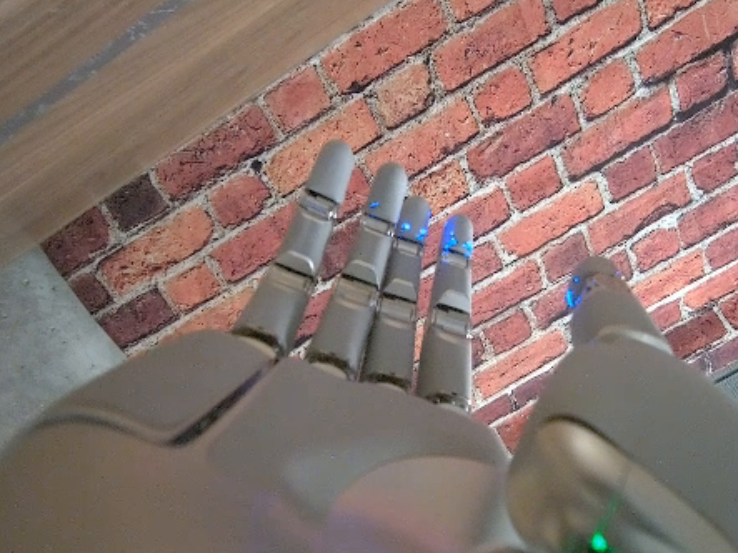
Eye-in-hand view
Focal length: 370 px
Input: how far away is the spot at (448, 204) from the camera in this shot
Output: 0.60 metres.
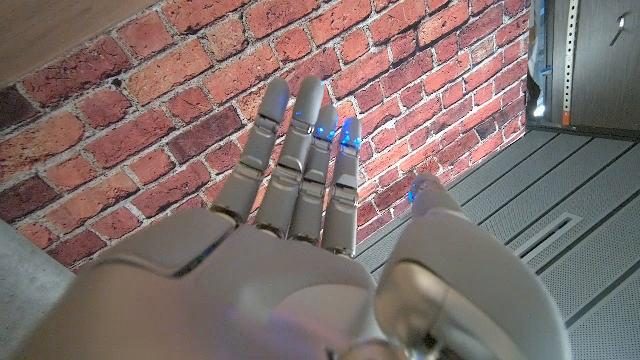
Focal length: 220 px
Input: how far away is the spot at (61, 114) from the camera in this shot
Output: 0.46 metres.
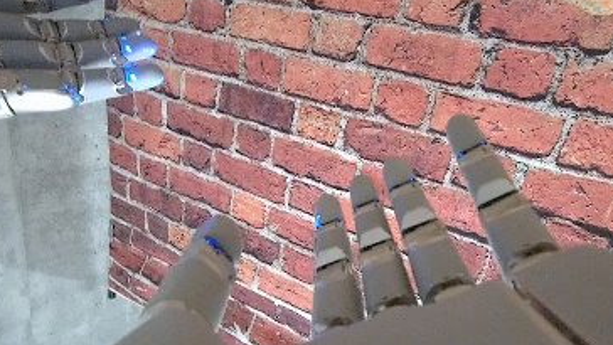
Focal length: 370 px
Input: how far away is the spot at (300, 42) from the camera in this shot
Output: 0.69 metres.
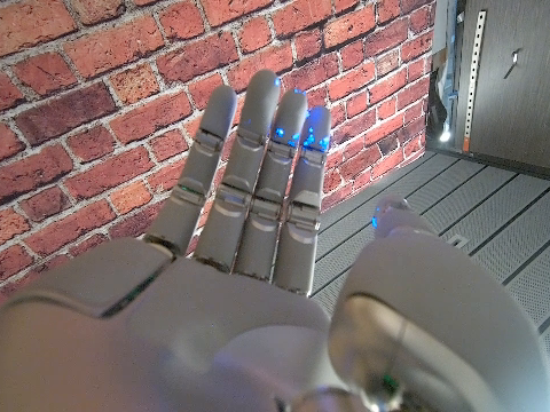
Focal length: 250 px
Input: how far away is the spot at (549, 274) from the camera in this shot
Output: 1.19 metres.
